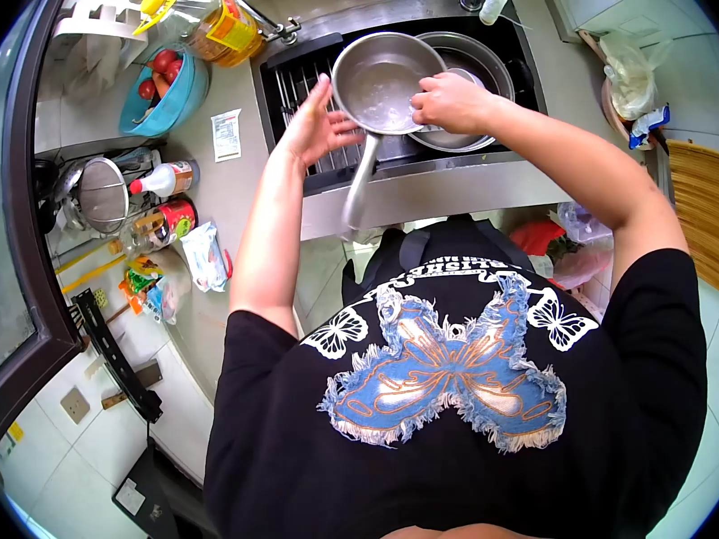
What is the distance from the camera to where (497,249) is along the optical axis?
377mm

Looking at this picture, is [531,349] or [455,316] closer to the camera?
[531,349]

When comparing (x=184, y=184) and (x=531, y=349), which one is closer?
(x=531, y=349)

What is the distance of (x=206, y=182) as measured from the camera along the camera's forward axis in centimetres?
66.1

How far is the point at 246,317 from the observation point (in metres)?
0.314

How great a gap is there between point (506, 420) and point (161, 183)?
2.464 ft

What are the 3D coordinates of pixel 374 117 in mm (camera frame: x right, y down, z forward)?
(25, -263, 426)

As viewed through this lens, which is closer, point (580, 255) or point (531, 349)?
point (531, 349)

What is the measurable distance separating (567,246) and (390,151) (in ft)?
2.641

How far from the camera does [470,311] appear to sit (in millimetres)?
206

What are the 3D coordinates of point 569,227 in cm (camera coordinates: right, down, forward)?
(56.9, -11.3, 58.2)

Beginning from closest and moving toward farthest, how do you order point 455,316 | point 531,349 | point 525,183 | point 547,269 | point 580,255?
1. point 531,349
2. point 455,316
3. point 525,183
4. point 547,269
5. point 580,255

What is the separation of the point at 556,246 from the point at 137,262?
5.053 feet

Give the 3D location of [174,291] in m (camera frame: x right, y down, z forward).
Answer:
(-0.564, 0.069, 0.702)

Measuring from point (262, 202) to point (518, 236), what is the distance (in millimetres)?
1072

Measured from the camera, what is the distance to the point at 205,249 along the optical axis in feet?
2.139

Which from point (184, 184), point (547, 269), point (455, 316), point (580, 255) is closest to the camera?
point (455, 316)

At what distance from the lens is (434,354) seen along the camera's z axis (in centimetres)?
19.6

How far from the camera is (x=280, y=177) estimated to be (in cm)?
35.4

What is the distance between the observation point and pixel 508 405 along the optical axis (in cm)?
15.2

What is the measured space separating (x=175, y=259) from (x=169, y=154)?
0.340 meters

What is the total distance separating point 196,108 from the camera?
1.809ft

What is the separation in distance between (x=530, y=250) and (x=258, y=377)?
94.5cm
